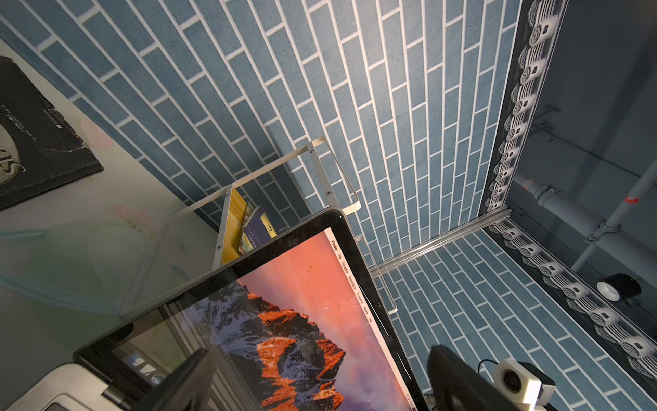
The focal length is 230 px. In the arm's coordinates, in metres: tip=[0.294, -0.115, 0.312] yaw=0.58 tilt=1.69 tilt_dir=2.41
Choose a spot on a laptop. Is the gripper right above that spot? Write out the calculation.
Laptop: pixel (286, 315)
Spot straight below the gripper: below the image
Error right in the image ≈ 0.027 m
Error up in the image ≈ 0.096 m
Image right, in the arm's axes = (cos(yaw), sin(yaw)) = (cos(0.58), sin(0.58)) = (0.836, 0.548)
Image up, in the arm's axes = (-sin(yaw), cos(yaw)) = (-0.548, 0.836)
Move = error right · image right + error up · image up = 0.027 · (0.836, 0.548) + 0.096 · (-0.548, 0.836) = (-0.030, 0.095) m
Target = tip + move = (0.294, -0.115) + (-0.030, 0.095) = (0.264, -0.020) m
Distance to move = √((-0.030)² + 0.095²) = 0.100 m
Lined up (within 0.02 m)? 0.100 ≥ 0.02, so no
